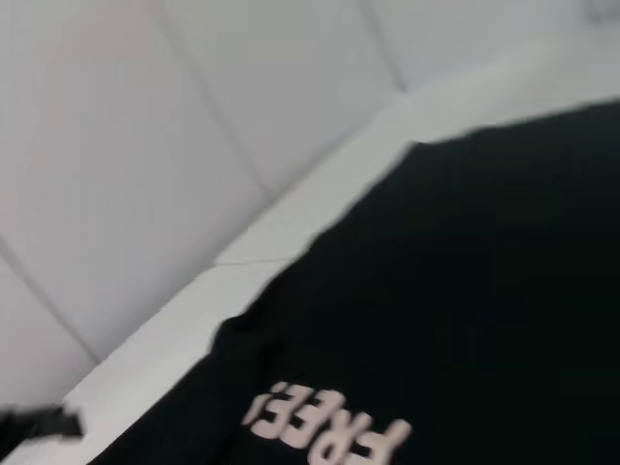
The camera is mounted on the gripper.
(1) Say which is more distant from the camera: pixel (232,274) or pixel (367,47).
[a] pixel (232,274)
[b] pixel (367,47)
Solution: b
(2) Tell me: pixel (315,236) or pixel (225,144), which is nearer the camera?
[a] pixel (225,144)
[b] pixel (315,236)
Solution: b
(3) Tell me the distance from the camera to pixel (527,214).
[a] 251 mm
[b] 538 mm
Solution: b
(4) How far does pixel (102,320) lie from the point of view of this shot?
[a] 5495 mm
[b] 1642 mm
[c] 3004 mm
[d] 898 mm
Solution: d
